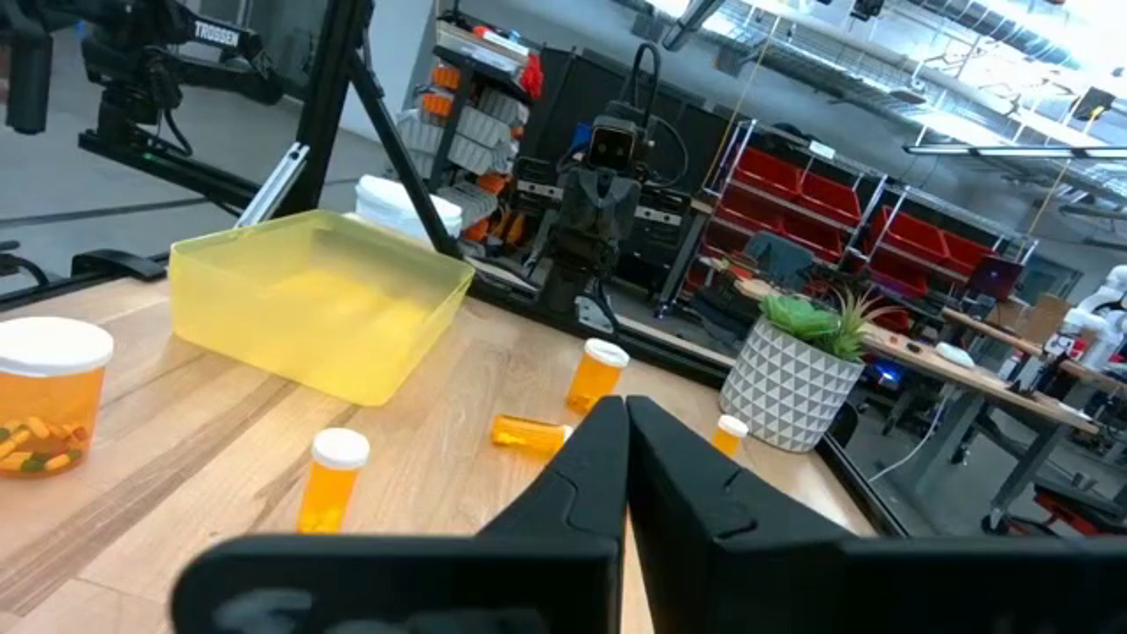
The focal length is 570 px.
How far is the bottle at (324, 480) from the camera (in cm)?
26.6
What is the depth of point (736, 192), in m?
4.34
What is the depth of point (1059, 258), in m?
4.44
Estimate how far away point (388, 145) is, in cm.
70.3
